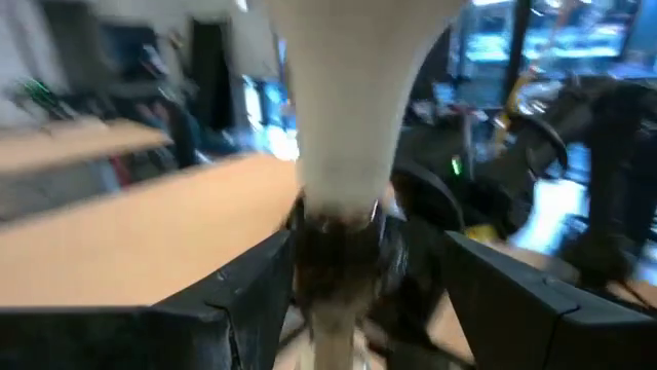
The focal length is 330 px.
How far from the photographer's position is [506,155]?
334 mm

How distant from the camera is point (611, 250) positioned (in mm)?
506

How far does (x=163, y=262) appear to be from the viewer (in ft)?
2.32

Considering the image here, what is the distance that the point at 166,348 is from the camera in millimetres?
43

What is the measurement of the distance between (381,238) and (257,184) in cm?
100.3

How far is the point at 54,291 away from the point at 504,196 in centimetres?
80.1

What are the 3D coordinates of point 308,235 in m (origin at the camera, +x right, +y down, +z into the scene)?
(-0.009, 0.018, 0.125)

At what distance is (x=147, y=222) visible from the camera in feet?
2.92

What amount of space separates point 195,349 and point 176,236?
0.84 m

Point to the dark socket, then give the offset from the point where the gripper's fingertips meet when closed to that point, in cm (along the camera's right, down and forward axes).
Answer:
[334,252], offset (-0.9, 0.5, 1.6)

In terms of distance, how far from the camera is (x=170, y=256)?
0.73 meters

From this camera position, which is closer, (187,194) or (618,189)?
(618,189)

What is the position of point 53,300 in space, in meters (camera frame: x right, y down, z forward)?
(-0.524, 0.213, 0.619)

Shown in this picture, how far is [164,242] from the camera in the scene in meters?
0.79

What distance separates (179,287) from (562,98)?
26.40 inches

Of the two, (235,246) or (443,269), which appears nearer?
(443,269)

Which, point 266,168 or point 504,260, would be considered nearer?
point 504,260

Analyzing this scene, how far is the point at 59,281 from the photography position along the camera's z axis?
2.207ft
